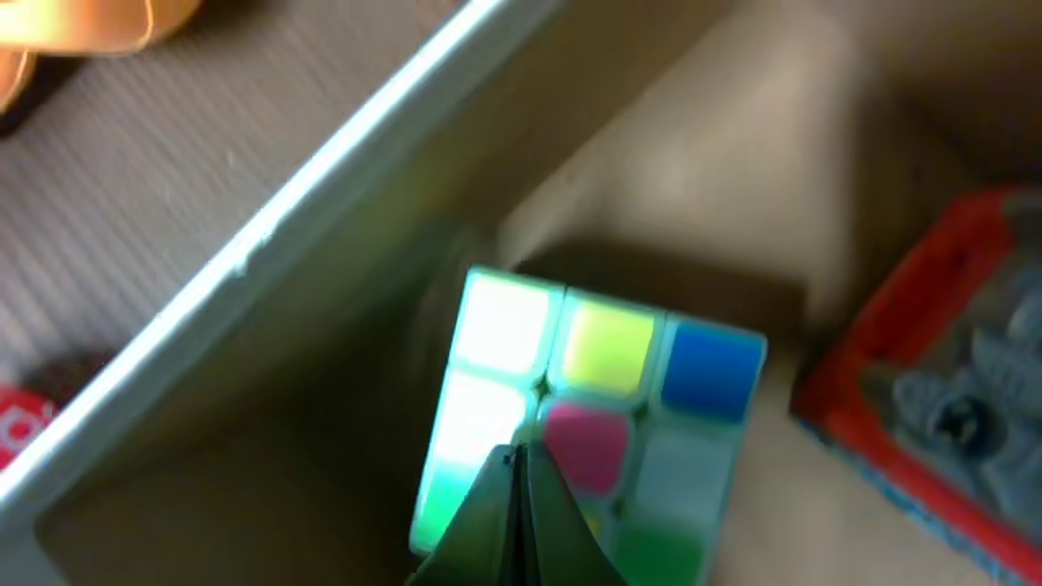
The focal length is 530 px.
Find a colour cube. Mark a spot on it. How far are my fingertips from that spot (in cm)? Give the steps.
Where the fingertips would meet: at (515, 484), depth ≈ 9.5 cm
Colour cube: at (603, 375), depth ≈ 9.7 cm
Ahead = object depth - fingertip depth = 9.7 - 9.5 = 0.2 cm
Right of the fingertips ≈ 1.6 cm
Down from the fingertips ≈ -1.9 cm
Straight-line distance = √(ahead² + right² + down²) = √(0.2² + 1.6² + (-1.9)²) = 2.5 cm
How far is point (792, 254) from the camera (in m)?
0.15
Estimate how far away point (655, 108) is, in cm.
14.9
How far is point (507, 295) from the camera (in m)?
0.10
